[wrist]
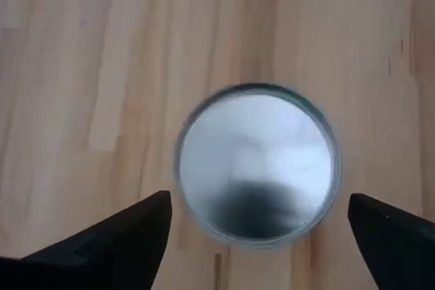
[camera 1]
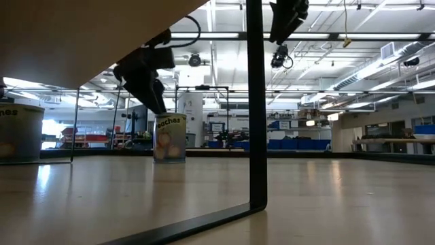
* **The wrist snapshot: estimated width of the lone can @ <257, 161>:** 2.7 in
